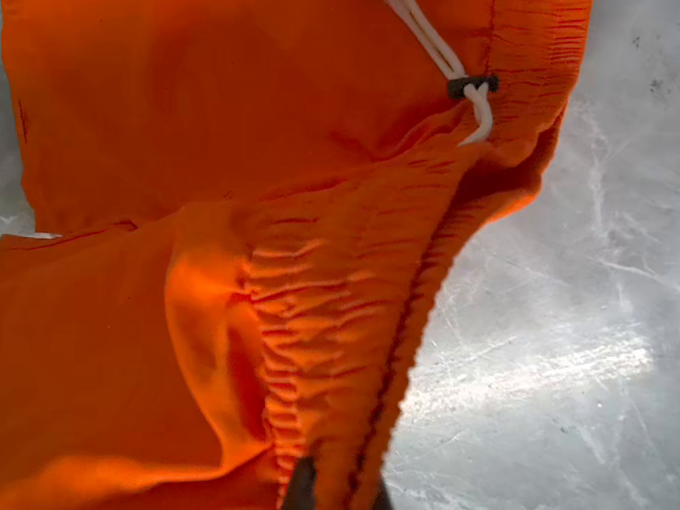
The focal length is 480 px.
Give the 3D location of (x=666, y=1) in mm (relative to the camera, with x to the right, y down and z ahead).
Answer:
(157, -115, 221)

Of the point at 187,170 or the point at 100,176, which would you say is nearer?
the point at 187,170

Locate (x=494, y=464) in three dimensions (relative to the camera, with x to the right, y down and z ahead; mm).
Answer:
(102, 127, 329)

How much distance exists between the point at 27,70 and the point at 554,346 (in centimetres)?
48.7

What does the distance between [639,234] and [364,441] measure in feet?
0.766

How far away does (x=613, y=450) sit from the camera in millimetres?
291

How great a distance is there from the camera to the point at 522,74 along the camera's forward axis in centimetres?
24.4

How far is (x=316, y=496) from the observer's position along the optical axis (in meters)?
0.078

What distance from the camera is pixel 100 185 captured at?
411 mm

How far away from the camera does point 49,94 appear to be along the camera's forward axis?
41.9 centimetres

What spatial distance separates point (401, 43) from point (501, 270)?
140 mm

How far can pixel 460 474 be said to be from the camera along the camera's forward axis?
0.343 meters

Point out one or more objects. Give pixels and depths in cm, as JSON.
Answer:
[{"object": "gathered elastic waistband", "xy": [540, 18], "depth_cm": 23.7}]

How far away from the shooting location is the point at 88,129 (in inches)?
15.93

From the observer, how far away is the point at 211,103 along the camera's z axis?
1.105ft

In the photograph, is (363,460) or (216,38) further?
(216,38)

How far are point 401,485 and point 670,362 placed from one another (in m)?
0.198

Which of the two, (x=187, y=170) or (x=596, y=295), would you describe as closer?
(x=596, y=295)
